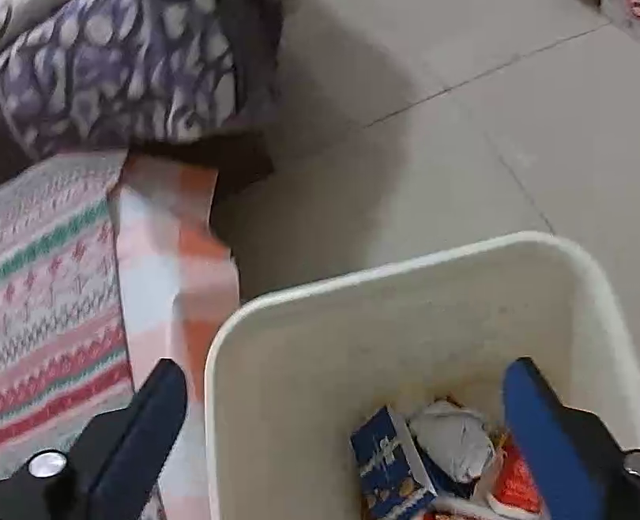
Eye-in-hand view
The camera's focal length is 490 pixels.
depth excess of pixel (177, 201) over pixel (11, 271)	13.1 cm
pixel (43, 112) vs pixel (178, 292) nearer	pixel (178, 292)
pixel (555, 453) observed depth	8.1 cm
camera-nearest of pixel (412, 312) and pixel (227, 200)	pixel (412, 312)
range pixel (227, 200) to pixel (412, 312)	48.0 cm
